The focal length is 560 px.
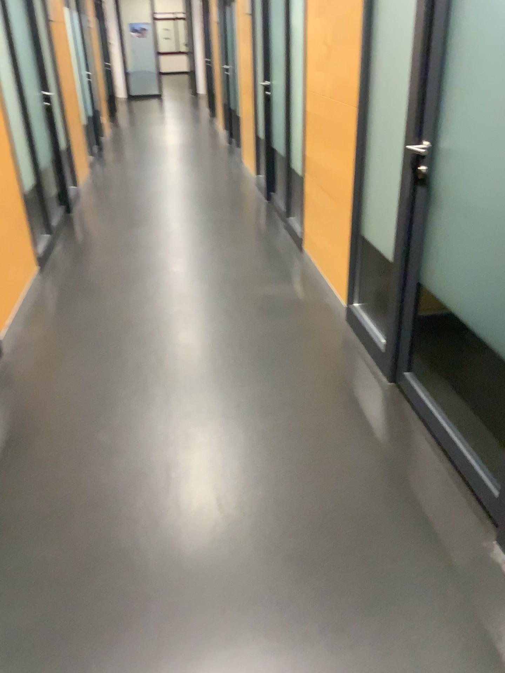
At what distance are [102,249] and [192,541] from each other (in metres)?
2.88

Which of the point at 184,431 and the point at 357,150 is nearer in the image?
the point at 184,431

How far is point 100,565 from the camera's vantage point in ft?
5.48

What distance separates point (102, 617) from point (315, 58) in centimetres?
264

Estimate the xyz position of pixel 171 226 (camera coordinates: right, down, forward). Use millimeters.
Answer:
(-660, -846, 4586)

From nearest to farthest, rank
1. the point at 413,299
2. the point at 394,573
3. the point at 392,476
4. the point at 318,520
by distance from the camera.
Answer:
the point at 394,573 → the point at 318,520 → the point at 392,476 → the point at 413,299

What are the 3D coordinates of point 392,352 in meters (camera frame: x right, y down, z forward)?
(0.59, 0.10, 2.36)

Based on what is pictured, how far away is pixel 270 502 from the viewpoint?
6.17 feet

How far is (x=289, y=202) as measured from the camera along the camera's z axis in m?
4.16

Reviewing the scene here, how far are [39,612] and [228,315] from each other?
1.89 m

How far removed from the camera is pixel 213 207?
4.97 meters

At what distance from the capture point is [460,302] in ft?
5.96

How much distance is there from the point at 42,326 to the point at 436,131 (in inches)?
88.8

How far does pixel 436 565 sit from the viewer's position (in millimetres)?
1636

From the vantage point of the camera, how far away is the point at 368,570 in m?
1.62

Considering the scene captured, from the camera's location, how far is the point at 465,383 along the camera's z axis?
2.43 metres

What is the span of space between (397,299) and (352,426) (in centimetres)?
54

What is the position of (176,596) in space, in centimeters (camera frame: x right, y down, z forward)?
(-21, 75, 157)

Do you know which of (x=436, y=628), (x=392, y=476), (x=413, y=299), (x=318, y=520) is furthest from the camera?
(x=413, y=299)

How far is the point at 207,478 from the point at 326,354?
3.31 feet

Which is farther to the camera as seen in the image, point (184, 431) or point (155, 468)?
point (184, 431)

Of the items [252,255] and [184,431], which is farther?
[252,255]

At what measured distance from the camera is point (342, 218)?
289cm
